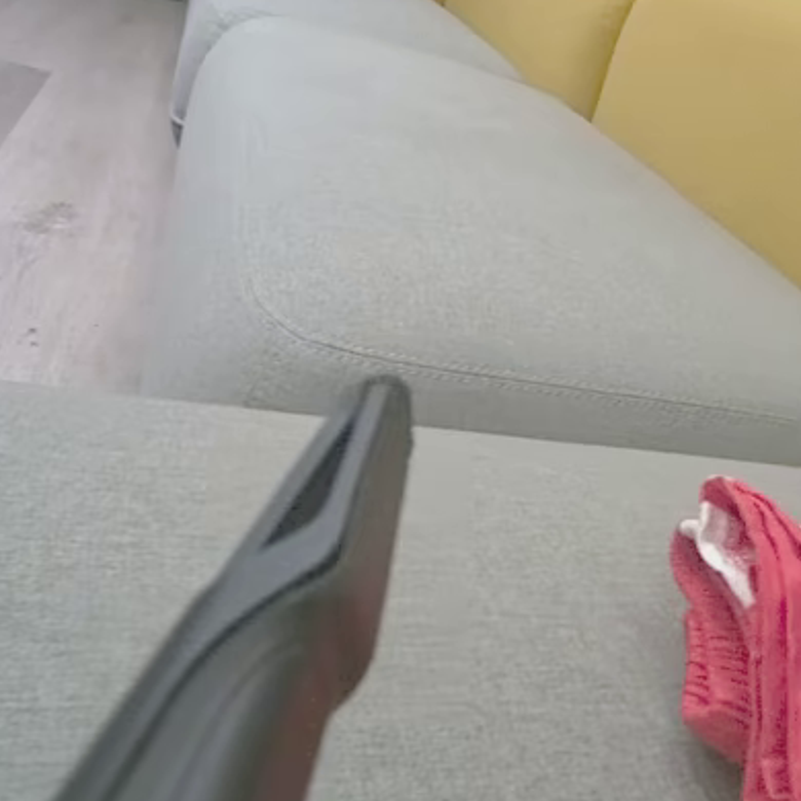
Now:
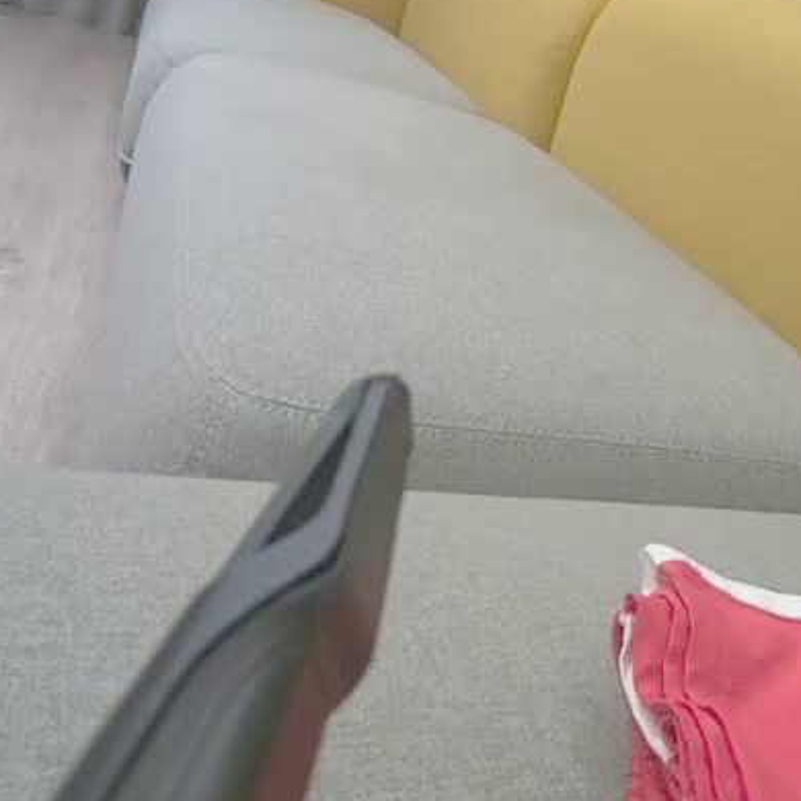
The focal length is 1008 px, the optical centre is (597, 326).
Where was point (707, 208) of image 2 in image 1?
[749, 178]
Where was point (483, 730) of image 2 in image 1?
[536, 639]
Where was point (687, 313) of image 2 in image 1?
[728, 278]
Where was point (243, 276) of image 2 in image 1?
[299, 227]
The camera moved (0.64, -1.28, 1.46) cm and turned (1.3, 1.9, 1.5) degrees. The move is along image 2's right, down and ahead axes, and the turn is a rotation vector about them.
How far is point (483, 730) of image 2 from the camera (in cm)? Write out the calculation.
Same point in image 1: (536, 639)
Lens distortion: small
Without the rotation = (536, 639) rotated by (-1.3, -1.9, -1.5) degrees = (510, 667)
Shift in y = 667 - 730 = -63 px
Pixels from centre = 667 - 326 = 341 px
Depth = (focal length * move down - pixels from centre * move ahead) / shift = (1008 * (-1.28) - 341 * 1.46) / (-63) = (-1290.24 - 497.86) / (-63) = -1788.1 / (-63) = 28.4 cm
